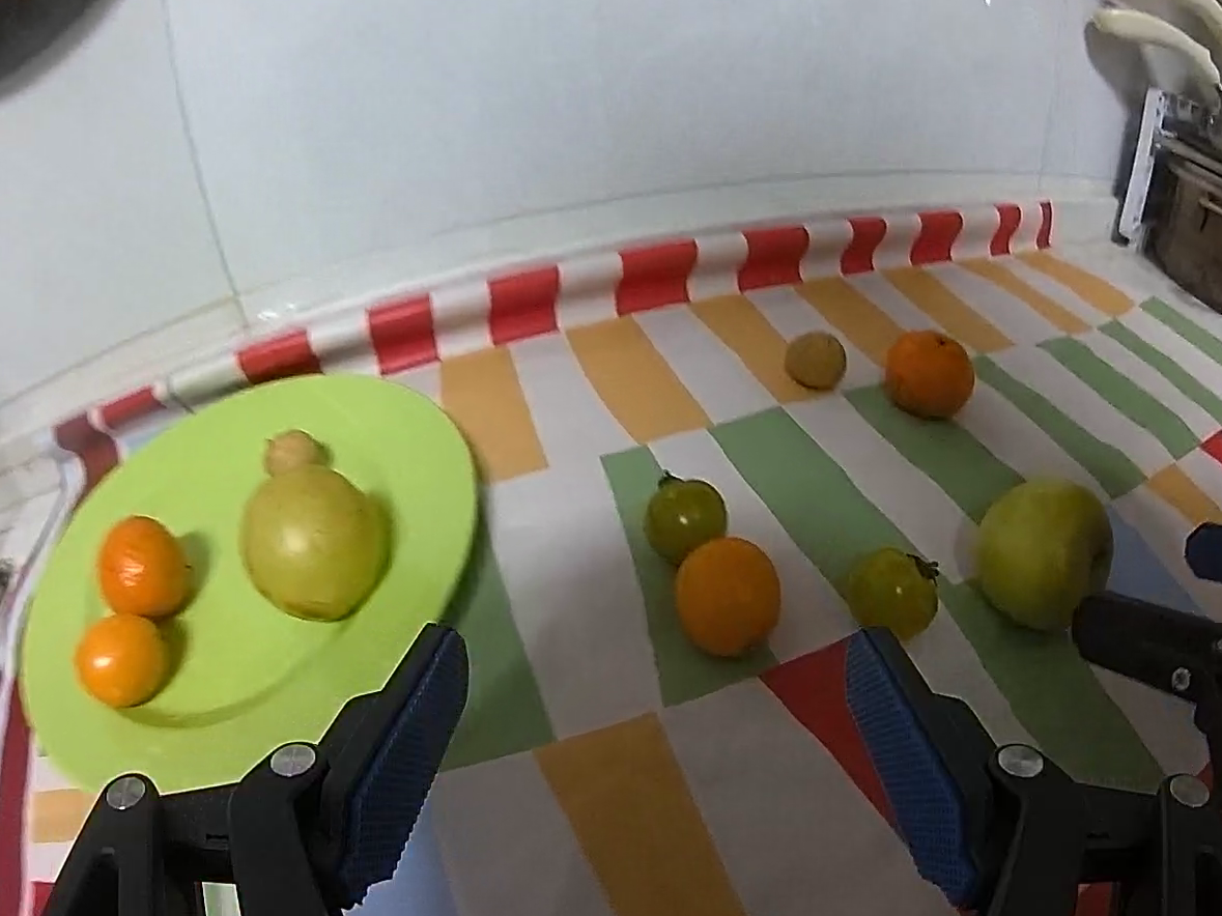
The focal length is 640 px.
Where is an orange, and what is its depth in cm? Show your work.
Pixel: (729, 580)
Endpoints: (727, 537), (727, 657)
Size in the image = 657 − 537 = 120 px
True size ≈ 3.5 cm
Depth = focal length × true size ÷ size in the image = 640 × 3.5 ÷ 120 = 18.7 cm
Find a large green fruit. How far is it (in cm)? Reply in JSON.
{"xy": [1046, 539], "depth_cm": 16.4}
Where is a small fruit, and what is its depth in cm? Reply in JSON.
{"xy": [925, 375], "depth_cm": 25.9}
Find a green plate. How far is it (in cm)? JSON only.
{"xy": [262, 679], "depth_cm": 17.4}
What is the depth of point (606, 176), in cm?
32.1
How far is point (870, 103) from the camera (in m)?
0.34
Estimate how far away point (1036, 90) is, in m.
0.37
